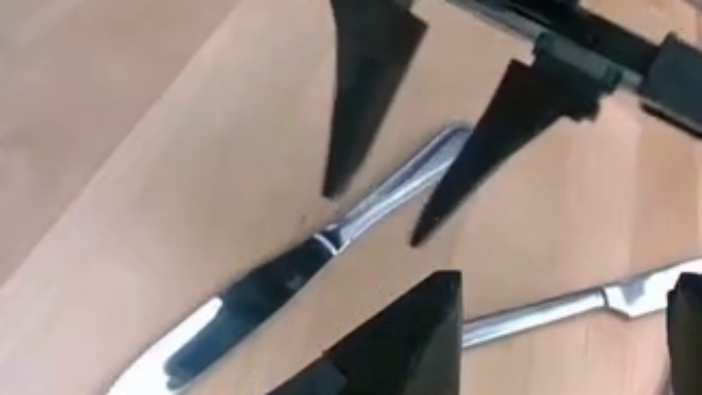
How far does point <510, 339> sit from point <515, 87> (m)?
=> I'd say 0.131 metres.
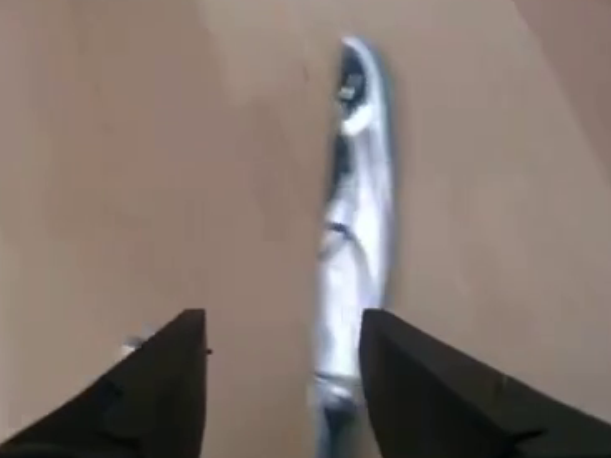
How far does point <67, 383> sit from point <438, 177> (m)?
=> I'd say 0.131 metres.
